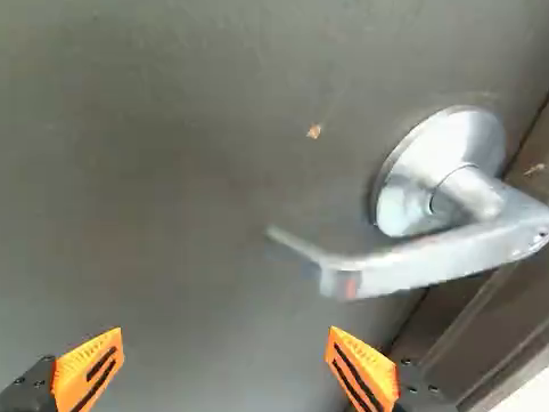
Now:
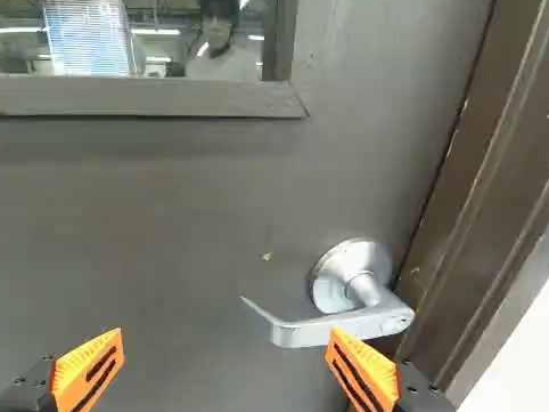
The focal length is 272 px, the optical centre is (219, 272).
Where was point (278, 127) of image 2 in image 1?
out of view
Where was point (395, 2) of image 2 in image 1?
out of view
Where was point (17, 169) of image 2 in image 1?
out of view
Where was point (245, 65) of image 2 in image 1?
out of view
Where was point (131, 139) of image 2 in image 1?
out of view
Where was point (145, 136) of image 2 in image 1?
out of view
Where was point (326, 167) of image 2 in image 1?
out of view
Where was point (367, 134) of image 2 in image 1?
out of view
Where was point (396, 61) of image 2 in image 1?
out of view
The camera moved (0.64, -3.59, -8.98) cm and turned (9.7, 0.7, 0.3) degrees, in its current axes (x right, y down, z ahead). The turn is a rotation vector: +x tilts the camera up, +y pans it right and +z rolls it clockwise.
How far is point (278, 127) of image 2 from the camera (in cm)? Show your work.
Match in image 1: out of view, so can't triangulate
Depth ~ 19.7 cm
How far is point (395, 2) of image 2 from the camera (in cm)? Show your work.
Match in image 1: out of view, so can't triangulate
Depth ~ 17.4 cm
